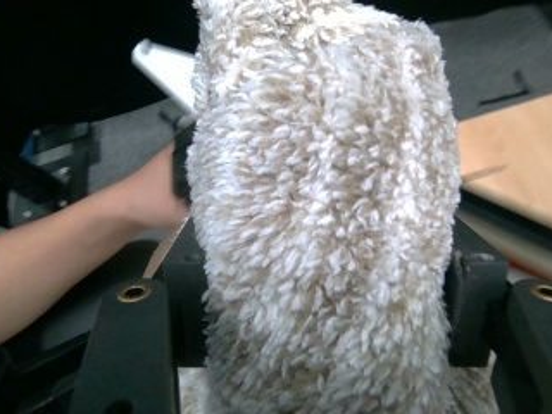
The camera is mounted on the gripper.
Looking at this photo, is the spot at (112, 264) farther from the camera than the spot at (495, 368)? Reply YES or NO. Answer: YES
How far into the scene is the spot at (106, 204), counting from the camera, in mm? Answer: about 309 millimetres
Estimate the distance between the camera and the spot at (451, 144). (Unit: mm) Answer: about 72 millimetres
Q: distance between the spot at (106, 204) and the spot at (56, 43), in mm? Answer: about 919 millimetres
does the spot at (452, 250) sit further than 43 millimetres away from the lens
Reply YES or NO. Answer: YES
